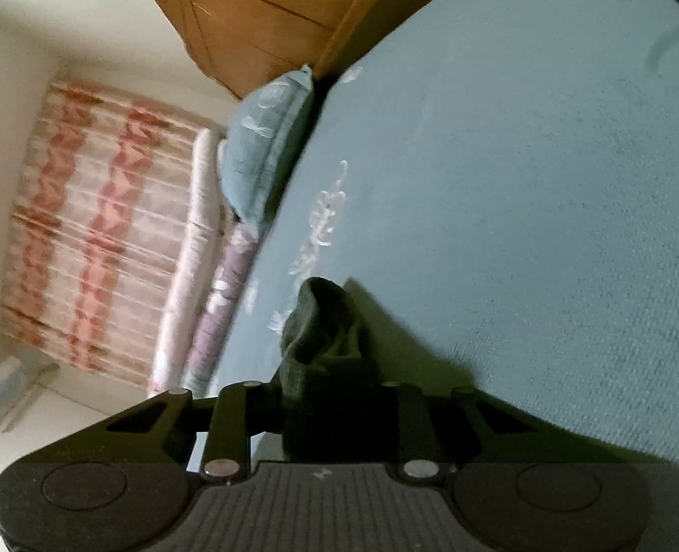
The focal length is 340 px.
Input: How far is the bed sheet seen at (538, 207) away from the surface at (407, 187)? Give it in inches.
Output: Approx. 4.2in.
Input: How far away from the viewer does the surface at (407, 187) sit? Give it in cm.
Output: Approx. 19.8cm.
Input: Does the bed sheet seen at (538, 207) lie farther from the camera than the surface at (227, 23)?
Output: No.
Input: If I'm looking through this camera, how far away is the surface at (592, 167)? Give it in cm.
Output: Approx. 7.9cm.
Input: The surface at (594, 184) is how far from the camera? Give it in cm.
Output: Approx. 7.8cm.
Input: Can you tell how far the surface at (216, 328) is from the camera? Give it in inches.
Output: Approx. 37.4in.
